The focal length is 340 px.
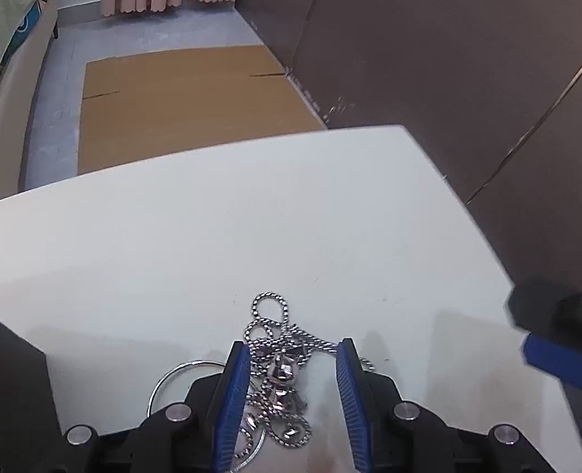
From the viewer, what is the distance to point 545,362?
116 mm

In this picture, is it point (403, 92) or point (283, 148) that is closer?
point (283, 148)

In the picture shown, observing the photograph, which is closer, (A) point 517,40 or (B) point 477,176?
(A) point 517,40

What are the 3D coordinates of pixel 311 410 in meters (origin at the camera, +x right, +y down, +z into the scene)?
(0.009, 0.078, 0.138)

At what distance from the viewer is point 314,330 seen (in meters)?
0.16

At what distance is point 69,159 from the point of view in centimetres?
71.5

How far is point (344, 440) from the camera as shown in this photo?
0.437 feet

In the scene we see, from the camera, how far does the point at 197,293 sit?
15.5 cm

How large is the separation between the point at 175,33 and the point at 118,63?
1.018 ft

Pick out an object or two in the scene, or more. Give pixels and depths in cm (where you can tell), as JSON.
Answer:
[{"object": "black box", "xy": [14, 380], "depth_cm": 7.7}, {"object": "white table", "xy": [185, 236], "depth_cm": 17.0}, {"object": "thin silver ring", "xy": [179, 377]}, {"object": "dark panelled wall", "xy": [488, 48], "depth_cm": 46.6}]

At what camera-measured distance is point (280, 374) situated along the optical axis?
14.1 cm

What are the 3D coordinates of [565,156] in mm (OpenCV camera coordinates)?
(432, -137, 396)

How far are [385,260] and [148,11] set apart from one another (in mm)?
1675

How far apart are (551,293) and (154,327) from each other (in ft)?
0.52

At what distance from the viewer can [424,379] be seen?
0.16 m

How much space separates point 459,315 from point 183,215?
0.17 meters

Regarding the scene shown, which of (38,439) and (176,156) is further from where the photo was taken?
(176,156)

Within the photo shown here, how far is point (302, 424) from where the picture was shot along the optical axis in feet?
0.44
